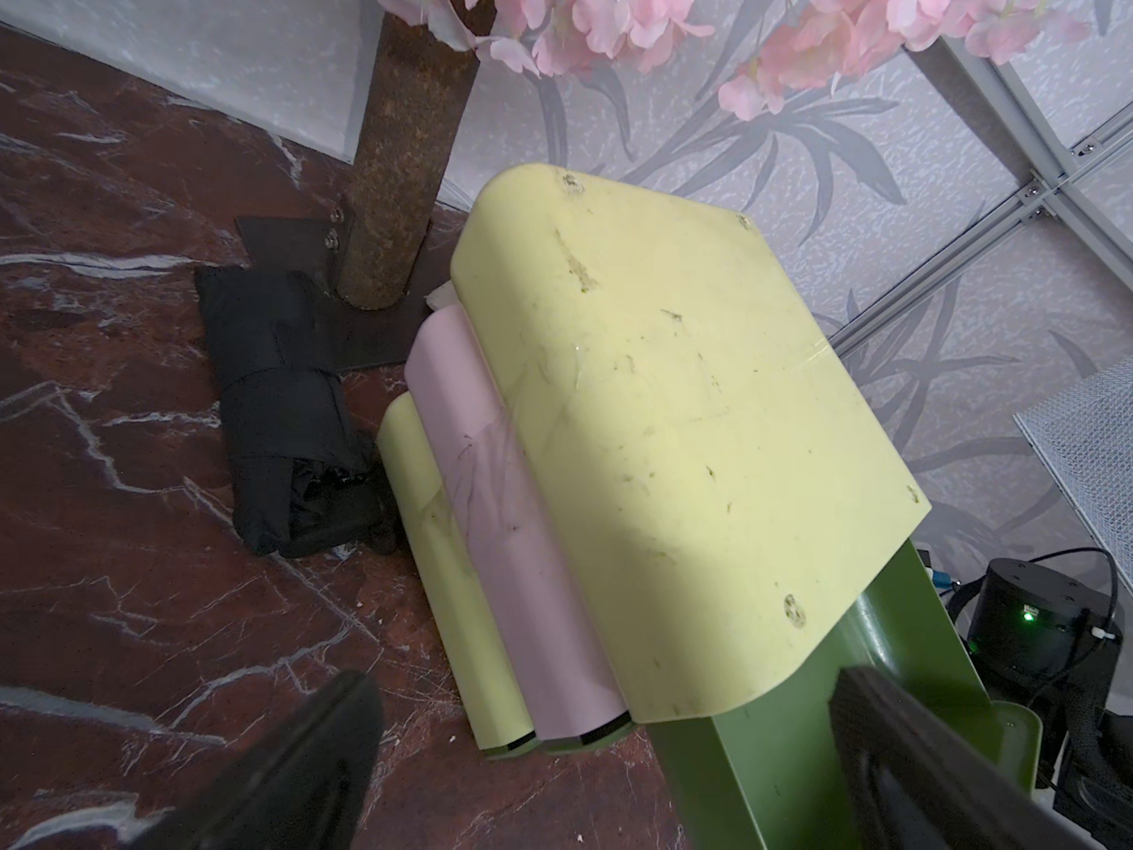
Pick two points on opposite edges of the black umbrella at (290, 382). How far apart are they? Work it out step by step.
Physical span ~ 17.1 cm
Edges: (273, 271), (318, 551)
Span in the image = sqrt((318 - 273)**2 + (551 - 271)**2) = 284 px
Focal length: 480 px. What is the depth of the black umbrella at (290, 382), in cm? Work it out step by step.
Depth = focal length * physical span / span in the image = 480 * 17.1 / 284 = 28.9 cm
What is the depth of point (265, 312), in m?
0.292
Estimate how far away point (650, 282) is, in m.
0.191
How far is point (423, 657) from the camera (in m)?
0.291
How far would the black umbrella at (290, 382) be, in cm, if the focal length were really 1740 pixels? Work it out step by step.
Depth = focal length * physical span / span in the image = 1740 * 17.1 / 284 = 104.8 cm
